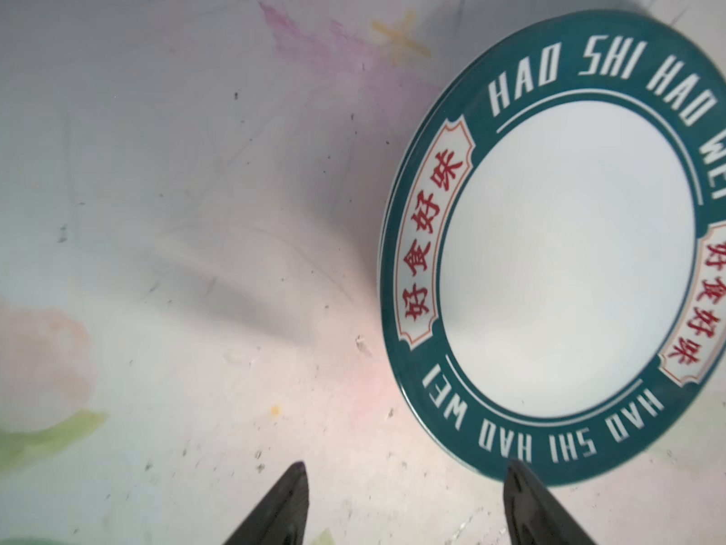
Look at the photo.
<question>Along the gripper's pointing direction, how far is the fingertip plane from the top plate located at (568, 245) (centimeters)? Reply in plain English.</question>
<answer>7.4 cm more.</answer>
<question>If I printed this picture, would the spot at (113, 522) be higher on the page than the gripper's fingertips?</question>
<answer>No.</answer>
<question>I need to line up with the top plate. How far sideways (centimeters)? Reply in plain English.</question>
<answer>7.8 cm right, roughly.</answer>
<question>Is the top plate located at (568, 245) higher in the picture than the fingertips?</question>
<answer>Yes.</answer>
